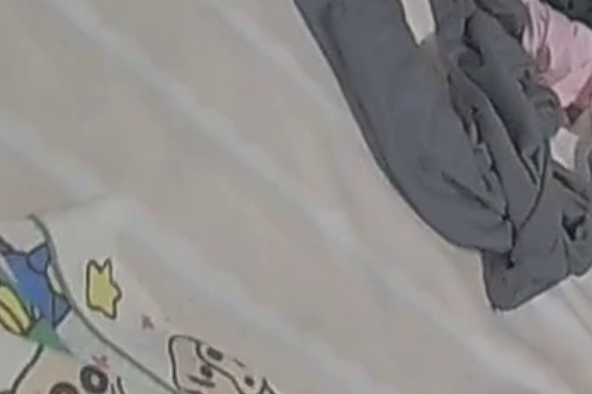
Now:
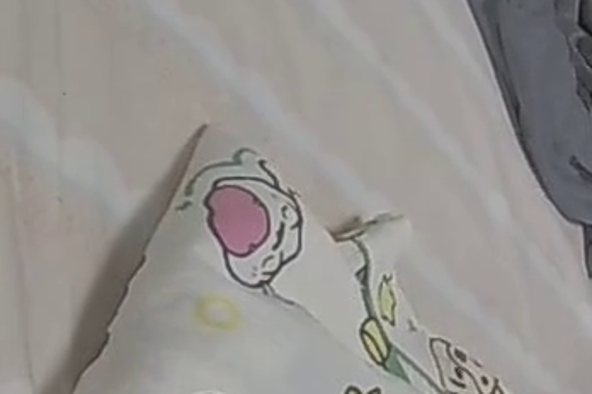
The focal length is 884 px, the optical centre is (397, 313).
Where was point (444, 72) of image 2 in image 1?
[252, 82]
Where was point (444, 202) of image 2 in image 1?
[238, 211]
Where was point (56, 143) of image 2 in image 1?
out of view
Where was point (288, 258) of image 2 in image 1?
out of view
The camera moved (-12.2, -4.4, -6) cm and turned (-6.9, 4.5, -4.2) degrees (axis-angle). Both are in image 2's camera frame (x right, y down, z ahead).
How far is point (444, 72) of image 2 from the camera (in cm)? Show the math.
In image 1: (252, 82)
Lens distortion: too large to triangulate
Depth ≈ 47.4 cm
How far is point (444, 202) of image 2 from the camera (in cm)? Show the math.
In image 1: (238, 211)
Lens distortion: small
With the camera's turn undone = (238, 211) rotated by (6.9, -4.5, 4.2) degrees = (173, 84)
Shift in x = 173 − 444 = -271 px
Pixels from centre = 173 − 397 = -224 px
Depth = (focal length × move right − pixels from centre × move ahead) / shift = (884 × (-12.2) − (-224) × (-6)) / (-271) = (-10784.8 − 1344) / (-271) = -12128.8 / (-271) = 44.8 cm
